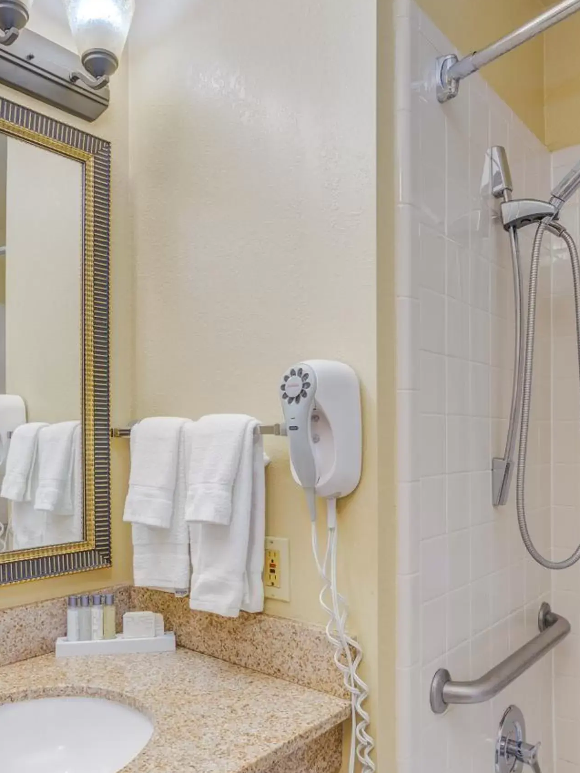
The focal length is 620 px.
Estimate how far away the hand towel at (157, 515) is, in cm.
129.3
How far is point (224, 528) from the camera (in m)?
1.21
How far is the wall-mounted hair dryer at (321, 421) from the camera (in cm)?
107.1
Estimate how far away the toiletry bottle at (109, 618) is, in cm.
136.4
